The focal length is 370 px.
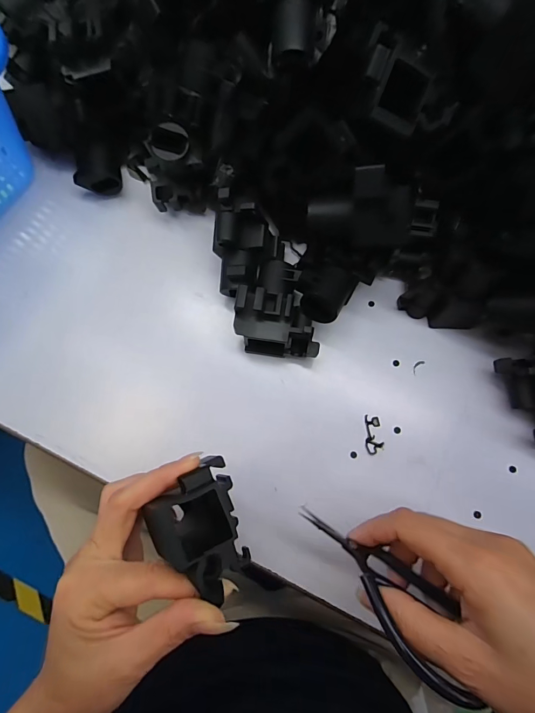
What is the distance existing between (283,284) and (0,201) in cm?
26.1

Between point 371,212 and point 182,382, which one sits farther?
point 182,382

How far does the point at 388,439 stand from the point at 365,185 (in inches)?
7.23

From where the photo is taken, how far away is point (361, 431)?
0.947ft

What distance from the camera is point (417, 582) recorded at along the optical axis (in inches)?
8.40

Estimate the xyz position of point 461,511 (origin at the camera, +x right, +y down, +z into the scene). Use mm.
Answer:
(145, 115, 274)

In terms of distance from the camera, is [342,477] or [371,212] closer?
[371,212]

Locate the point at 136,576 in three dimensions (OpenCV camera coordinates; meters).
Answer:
(-0.066, 0.112, 0.186)

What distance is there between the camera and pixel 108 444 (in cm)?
29.3

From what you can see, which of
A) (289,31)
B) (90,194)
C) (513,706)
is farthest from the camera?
(90,194)

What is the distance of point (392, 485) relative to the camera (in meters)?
0.277

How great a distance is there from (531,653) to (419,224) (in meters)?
0.262

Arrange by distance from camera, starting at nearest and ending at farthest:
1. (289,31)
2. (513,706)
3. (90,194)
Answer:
1. (513,706)
2. (289,31)
3. (90,194)

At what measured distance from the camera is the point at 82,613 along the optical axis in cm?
17.6

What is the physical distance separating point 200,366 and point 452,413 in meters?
0.207

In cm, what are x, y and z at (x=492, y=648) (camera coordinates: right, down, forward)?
(9.8, 12.8, 16.0)

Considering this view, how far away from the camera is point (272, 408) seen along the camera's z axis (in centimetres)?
29.7

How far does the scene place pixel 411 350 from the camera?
305 mm

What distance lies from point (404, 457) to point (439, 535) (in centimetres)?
9.7

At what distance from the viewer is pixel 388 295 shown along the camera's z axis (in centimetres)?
31.6

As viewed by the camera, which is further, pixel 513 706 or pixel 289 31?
pixel 289 31

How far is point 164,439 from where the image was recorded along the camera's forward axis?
295 mm

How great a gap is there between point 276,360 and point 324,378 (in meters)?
0.042
